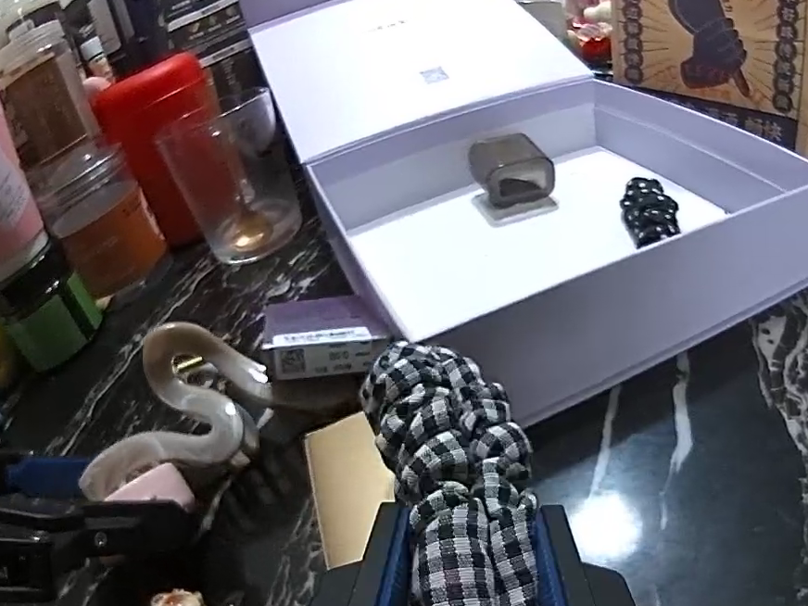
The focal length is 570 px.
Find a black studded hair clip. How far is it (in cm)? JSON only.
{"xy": [649, 209], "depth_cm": 28.2}
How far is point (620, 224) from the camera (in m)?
0.320
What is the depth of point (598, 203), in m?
0.343
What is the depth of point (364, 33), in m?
0.403
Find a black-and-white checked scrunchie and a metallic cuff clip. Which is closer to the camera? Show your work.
Black-and-white checked scrunchie: at (456, 450), depth ≈ 12.5 cm
Metallic cuff clip: at (511, 167), depth ≈ 33.0 cm
Compare the depths: 12.5 < 33.0
Closer to the camera: black-and-white checked scrunchie
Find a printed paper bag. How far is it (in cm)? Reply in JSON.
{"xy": [716, 6], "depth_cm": 29.0}
